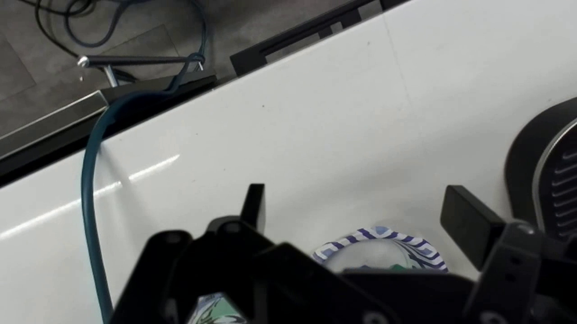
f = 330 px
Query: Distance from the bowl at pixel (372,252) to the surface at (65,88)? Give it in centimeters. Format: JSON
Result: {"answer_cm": 125.5}
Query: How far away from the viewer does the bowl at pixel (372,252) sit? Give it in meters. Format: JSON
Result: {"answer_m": 0.337}
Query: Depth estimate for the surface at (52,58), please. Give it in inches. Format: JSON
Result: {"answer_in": 44.8}
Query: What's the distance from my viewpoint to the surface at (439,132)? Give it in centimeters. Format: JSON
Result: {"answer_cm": 30.3}
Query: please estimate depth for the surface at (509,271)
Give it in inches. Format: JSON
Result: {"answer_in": 3.4}
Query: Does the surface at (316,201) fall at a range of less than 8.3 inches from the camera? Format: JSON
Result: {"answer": false}
